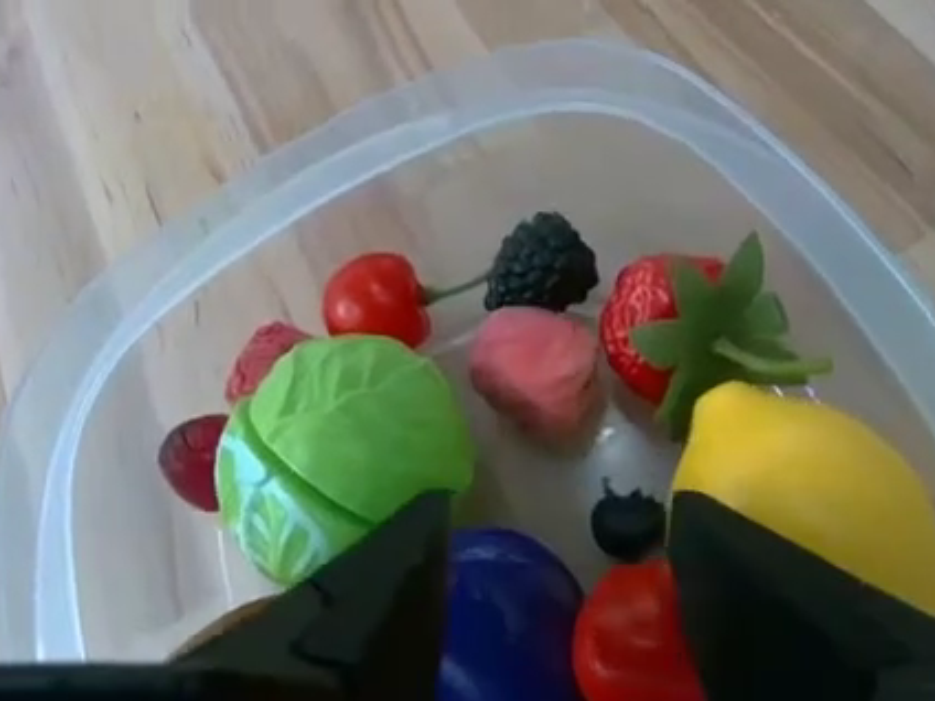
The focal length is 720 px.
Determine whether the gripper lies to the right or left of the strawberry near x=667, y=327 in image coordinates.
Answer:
left
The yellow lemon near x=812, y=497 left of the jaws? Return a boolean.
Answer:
false
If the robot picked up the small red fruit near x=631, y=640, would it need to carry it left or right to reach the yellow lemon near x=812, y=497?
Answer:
right
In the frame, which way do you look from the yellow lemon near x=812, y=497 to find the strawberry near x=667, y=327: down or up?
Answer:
up
